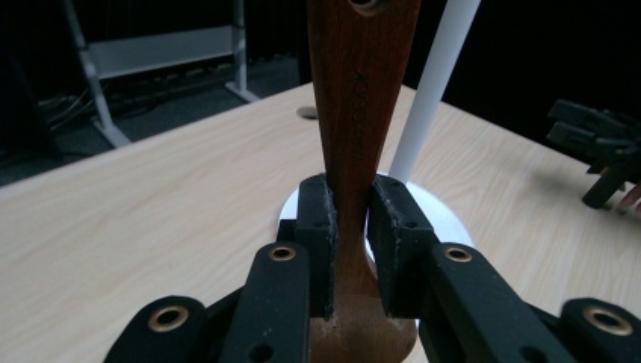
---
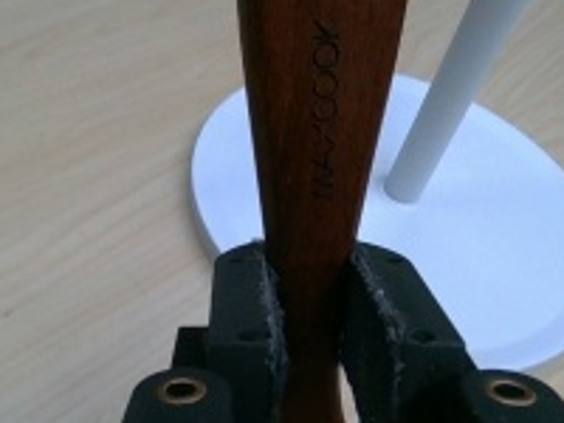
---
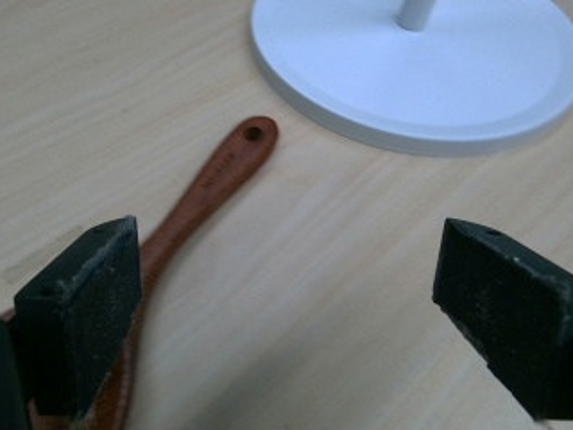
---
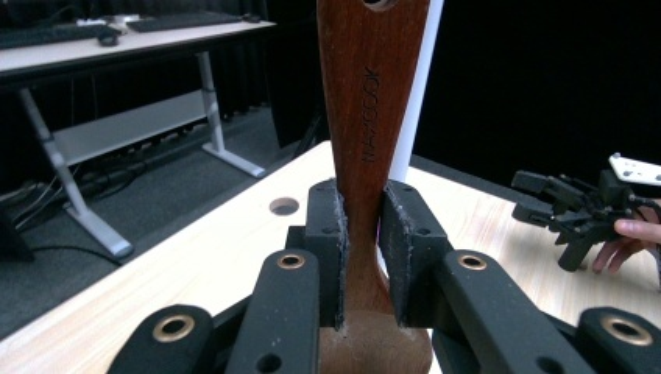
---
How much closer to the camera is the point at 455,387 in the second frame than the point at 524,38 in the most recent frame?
42.2 inches
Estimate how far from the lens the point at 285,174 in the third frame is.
7.9 inches
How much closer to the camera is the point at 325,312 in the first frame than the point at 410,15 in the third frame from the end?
15.5 inches
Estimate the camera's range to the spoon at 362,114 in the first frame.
3.3 inches
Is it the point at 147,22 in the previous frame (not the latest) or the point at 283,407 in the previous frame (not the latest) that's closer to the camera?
the point at 283,407 in the previous frame (not the latest)
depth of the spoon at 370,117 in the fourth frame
3.2 inches
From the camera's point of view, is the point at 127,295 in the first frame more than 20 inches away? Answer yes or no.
no
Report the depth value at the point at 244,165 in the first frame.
16.8 inches
